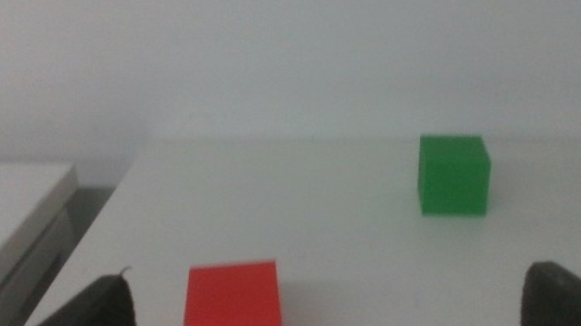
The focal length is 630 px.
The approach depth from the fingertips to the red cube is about 6.8 inches.
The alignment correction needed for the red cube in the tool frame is 1.7 inches to the left and 5.0 inches down.
